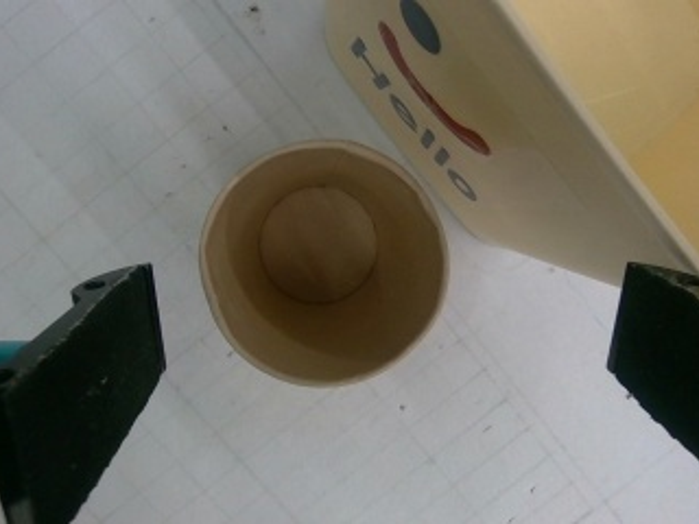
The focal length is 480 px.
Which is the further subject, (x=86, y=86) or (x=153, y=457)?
(x=153, y=457)

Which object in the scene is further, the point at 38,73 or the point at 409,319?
the point at 38,73

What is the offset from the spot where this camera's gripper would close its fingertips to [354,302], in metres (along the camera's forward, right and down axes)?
(0.094, -0.003, 0.011)

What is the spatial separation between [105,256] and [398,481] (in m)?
0.174

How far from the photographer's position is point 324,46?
207mm

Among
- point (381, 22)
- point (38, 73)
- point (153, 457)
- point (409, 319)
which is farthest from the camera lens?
point (153, 457)

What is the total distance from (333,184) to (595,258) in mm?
113

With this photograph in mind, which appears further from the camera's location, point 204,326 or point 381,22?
point 204,326

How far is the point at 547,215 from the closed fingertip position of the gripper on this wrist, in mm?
51

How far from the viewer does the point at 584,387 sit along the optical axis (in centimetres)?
23.7

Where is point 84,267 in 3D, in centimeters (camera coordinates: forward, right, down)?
(20.8, -11.8, 0.2)

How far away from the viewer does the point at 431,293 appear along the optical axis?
0.147m

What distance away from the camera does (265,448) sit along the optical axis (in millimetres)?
225

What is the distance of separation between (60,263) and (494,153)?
0.618 ft

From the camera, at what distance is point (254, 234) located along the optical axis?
0.198 m

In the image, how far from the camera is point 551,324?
0.232m

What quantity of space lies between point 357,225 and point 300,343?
70 mm

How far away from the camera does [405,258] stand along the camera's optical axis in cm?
17.9

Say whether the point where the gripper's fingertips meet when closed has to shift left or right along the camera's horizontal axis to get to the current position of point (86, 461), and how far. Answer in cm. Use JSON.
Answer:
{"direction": "left", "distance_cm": 4.3}

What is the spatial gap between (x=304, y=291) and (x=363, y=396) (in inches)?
2.29

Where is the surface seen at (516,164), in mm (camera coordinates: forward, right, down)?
(115, 40, -23)

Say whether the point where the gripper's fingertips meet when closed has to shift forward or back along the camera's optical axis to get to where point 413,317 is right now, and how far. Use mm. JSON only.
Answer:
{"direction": "forward", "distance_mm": 38}

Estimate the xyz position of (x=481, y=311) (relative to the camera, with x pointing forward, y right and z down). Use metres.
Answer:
(0.227, 0.063, 0.023)

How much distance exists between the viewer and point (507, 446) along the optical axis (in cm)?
23.7

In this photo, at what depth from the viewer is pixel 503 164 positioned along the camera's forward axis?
122 millimetres

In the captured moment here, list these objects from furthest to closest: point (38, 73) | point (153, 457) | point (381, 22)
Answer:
point (153, 457) > point (38, 73) > point (381, 22)
